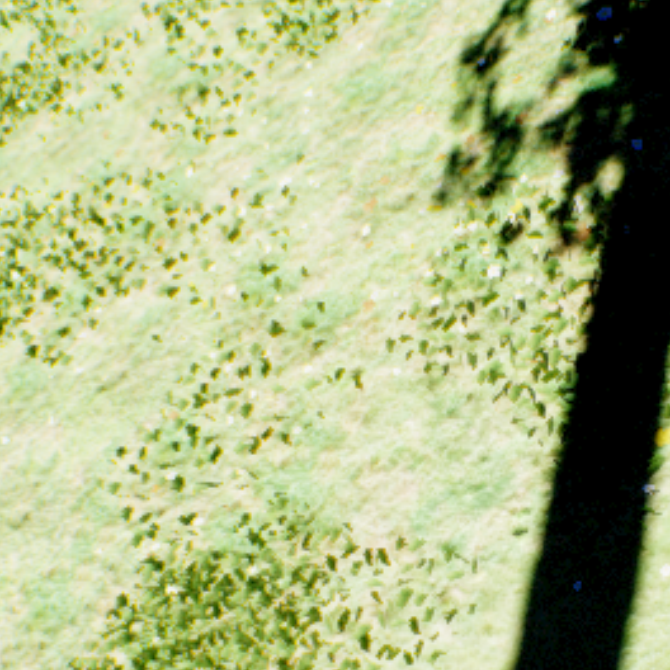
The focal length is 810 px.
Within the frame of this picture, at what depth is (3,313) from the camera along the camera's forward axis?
9.21 m

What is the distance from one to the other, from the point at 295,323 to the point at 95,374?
219 centimetres

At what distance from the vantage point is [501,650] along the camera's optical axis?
3906 millimetres

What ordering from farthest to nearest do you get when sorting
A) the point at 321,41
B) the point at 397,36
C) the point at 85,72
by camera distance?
the point at 85,72 → the point at 321,41 → the point at 397,36

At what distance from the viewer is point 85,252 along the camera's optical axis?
343 inches

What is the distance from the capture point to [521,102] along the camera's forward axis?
6.16 m

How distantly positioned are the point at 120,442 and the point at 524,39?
4389 mm

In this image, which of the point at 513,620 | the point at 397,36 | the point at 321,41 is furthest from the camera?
the point at 321,41

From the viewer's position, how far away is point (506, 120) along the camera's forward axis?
6.15 m

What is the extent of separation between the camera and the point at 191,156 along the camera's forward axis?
8.61 metres

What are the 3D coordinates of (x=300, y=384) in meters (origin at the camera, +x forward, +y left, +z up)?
(5.97, 0.22, -0.38)

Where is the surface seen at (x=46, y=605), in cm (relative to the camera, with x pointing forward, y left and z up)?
(636, 211, -206)

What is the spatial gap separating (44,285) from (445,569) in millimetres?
5863

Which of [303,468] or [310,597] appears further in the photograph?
[303,468]

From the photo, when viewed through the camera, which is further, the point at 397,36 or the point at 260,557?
the point at 397,36

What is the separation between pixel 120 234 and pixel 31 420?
1.96 meters

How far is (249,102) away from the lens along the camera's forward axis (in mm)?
8486

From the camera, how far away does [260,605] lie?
5084 millimetres

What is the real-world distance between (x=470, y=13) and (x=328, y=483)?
4.11 meters

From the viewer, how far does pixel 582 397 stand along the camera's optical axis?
14.6 ft

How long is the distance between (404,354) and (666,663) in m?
2.75

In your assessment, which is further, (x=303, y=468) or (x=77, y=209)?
(x=77, y=209)

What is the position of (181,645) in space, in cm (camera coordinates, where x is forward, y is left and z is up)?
(524, 98, -201)
